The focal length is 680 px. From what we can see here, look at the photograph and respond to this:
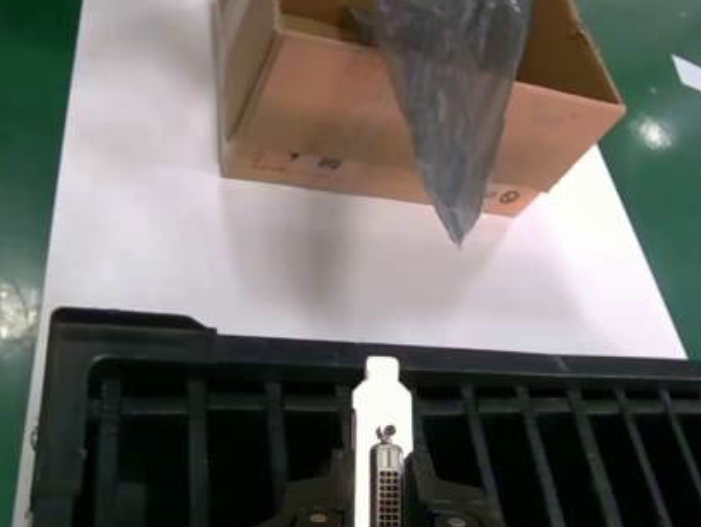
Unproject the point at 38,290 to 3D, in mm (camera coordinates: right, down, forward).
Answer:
(-541, 46, 1165)

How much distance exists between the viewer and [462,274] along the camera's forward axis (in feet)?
2.015

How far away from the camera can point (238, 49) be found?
1.741 ft

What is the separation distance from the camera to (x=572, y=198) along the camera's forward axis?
73.5 centimetres

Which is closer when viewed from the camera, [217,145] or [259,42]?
[259,42]

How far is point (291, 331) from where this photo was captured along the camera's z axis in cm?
51.5

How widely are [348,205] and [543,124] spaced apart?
0.180 m

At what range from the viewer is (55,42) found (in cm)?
145.5

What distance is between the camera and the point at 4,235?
119.0 centimetres

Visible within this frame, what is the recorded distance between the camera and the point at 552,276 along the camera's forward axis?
2.157 feet

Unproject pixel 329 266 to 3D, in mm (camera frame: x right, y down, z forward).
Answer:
(-17, 2, 560)

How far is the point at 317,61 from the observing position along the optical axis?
1.515ft

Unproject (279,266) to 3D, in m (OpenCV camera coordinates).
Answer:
(-0.056, 0.002, 0.541)

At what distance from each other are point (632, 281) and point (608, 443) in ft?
1.021

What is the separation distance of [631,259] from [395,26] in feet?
1.456

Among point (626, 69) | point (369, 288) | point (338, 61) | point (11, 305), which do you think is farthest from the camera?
point (626, 69)

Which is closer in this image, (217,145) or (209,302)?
(209,302)

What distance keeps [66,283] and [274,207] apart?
18.0cm

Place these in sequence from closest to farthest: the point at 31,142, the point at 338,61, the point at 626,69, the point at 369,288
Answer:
1. the point at 338,61
2. the point at 369,288
3. the point at 31,142
4. the point at 626,69

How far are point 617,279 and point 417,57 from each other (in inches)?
16.49

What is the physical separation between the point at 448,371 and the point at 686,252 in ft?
6.193

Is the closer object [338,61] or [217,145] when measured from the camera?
[338,61]

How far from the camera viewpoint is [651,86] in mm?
2473
